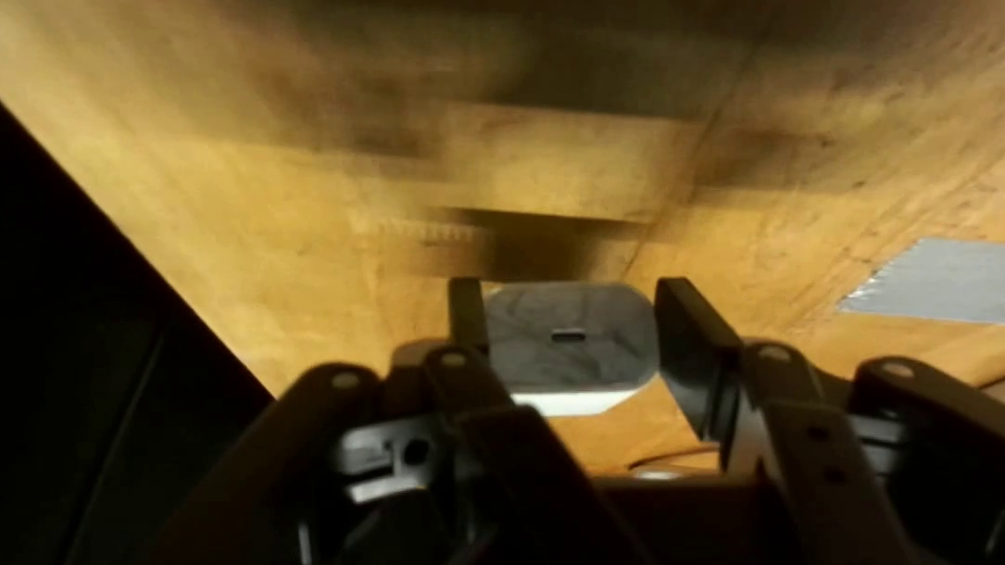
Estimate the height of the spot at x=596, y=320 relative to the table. 1.1 inches
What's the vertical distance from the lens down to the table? 3.4 inches
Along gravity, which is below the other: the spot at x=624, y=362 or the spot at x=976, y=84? the spot at x=976, y=84
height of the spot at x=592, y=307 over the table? 1.0 inches
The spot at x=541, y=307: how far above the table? 1.0 inches
